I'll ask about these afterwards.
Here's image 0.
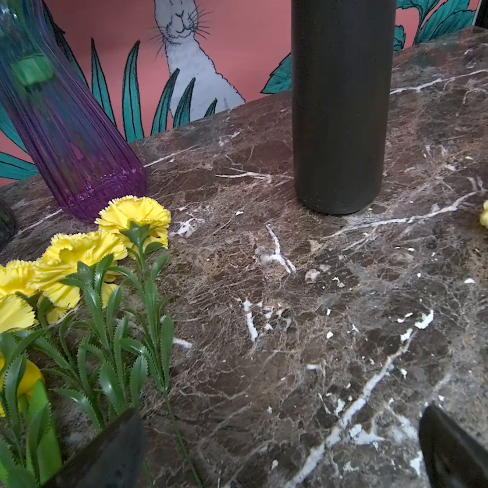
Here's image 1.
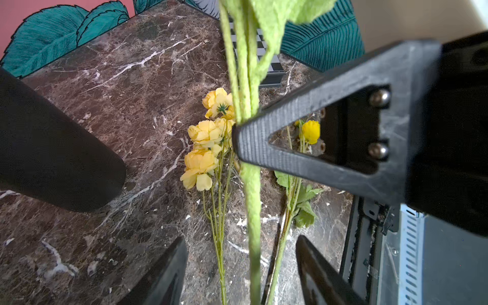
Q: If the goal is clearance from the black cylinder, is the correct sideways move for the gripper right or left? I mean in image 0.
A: left
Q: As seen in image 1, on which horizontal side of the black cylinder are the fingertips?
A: right
